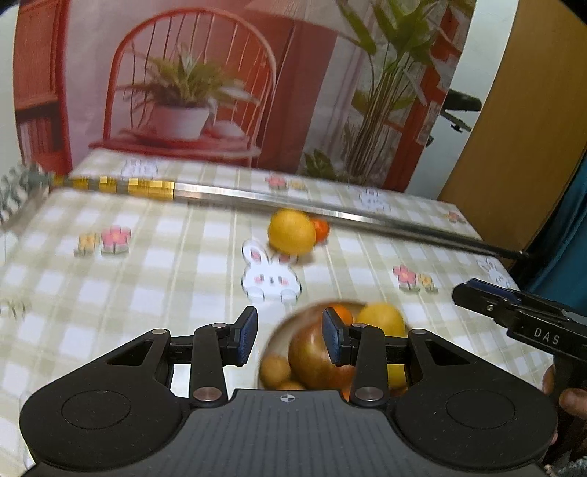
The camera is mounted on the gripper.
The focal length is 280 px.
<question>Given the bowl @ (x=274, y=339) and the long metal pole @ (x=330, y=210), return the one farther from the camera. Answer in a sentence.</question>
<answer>Between the bowl @ (x=274, y=339) and the long metal pole @ (x=330, y=210), the greater distance from the camera belongs to the long metal pole.</answer>
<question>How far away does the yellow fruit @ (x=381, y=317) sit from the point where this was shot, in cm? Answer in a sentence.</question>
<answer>The range from the camera to the yellow fruit @ (x=381, y=317) is 24.6 cm.</answer>
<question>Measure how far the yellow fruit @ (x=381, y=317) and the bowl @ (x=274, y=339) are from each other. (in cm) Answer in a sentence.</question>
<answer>Measured in 3D, the distance from the yellow fruit @ (x=381, y=317) to the bowl @ (x=274, y=339) is 10.3 cm.</answer>
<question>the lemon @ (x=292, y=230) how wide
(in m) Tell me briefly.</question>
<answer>For the lemon @ (x=292, y=230), the width is 0.061 m.</answer>
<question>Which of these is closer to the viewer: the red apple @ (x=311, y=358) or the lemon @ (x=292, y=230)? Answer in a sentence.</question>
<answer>Measured from the camera, the closer of the red apple @ (x=311, y=358) and the lemon @ (x=292, y=230) is the red apple.</answer>
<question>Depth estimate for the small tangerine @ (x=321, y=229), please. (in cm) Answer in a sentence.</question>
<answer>The camera sees the small tangerine @ (x=321, y=229) at a depth of 38.5 cm.</answer>
